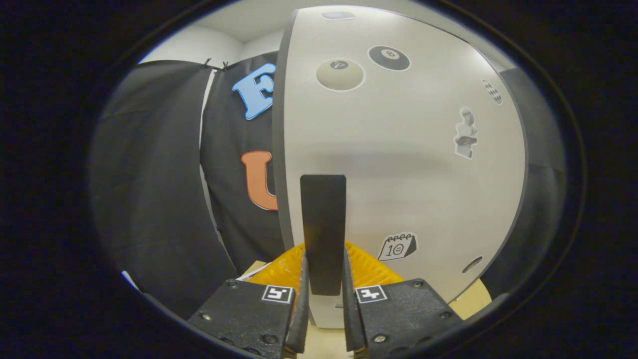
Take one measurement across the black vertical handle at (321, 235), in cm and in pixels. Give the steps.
Real size ≈ 2.8 cm
Edge pixels: (304, 235), (344, 235)
Size in the image = 344 − 304 = 40 px
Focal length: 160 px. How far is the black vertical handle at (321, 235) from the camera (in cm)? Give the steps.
Depth = focal length × real size / size in the image = 160 × 2.8 / 40 = 11.2 cm
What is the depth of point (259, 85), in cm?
65.3
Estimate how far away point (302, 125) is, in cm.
14.4
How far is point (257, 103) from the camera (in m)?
0.680
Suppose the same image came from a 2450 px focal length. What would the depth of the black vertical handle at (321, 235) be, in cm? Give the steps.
Depth = focal length × real size / size in the image = 2450 × 2.8 / 40 = 171.5 cm
